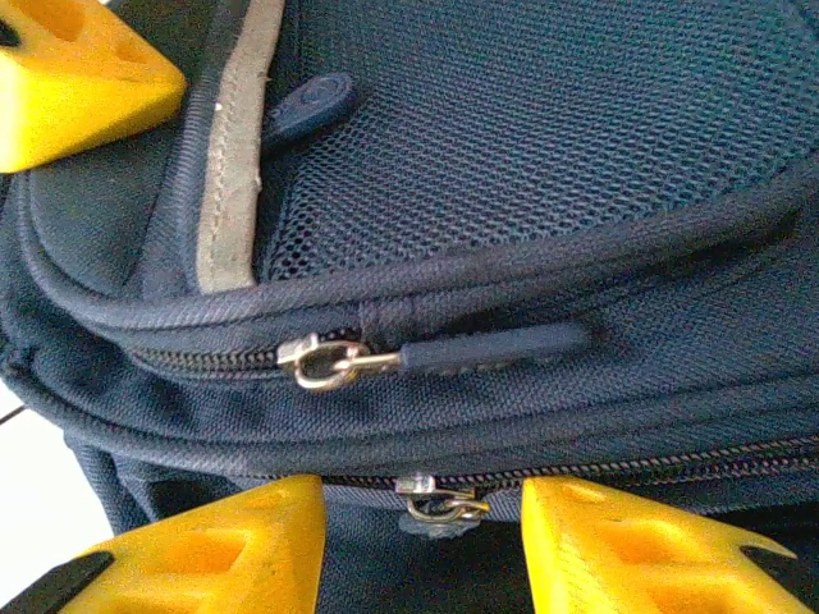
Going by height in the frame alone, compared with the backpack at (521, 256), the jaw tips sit lower.
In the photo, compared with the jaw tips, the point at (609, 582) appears lower.
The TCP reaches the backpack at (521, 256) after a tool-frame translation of 1.4 centimeters right, 4.7 centimeters up and 0.1 centimeters forward.
